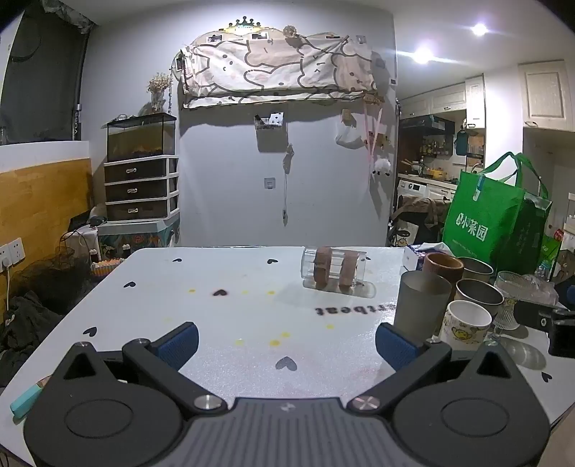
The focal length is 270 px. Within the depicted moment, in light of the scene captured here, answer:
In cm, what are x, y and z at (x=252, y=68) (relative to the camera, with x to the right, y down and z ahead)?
(-16.5, -91.8, 102.2)

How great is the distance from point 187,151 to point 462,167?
2.740m

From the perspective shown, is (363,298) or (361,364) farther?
(363,298)

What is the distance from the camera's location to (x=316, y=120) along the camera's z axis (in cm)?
117.0

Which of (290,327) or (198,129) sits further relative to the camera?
(198,129)

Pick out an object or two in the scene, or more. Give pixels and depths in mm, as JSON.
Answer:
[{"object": "white desk", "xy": [230, 316], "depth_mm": 439}, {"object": "cup", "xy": [334, 272], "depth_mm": 507}]

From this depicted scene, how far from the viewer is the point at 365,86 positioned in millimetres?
1061

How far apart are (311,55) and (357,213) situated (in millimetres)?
866

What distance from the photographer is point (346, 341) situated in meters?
0.385

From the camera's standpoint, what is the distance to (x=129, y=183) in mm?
995

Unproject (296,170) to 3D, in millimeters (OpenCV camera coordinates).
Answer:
(43, -448, 1264)

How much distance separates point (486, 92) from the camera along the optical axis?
4.504 feet

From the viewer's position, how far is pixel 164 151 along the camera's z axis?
1014 millimetres

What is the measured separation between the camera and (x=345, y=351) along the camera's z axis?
0.363m

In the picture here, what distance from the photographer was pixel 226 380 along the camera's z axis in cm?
30.5

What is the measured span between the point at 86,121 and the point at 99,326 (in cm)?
133.7

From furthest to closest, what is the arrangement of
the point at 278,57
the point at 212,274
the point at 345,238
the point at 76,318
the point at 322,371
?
the point at 345,238 > the point at 278,57 > the point at 212,274 > the point at 76,318 > the point at 322,371

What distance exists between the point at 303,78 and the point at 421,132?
2.600 meters
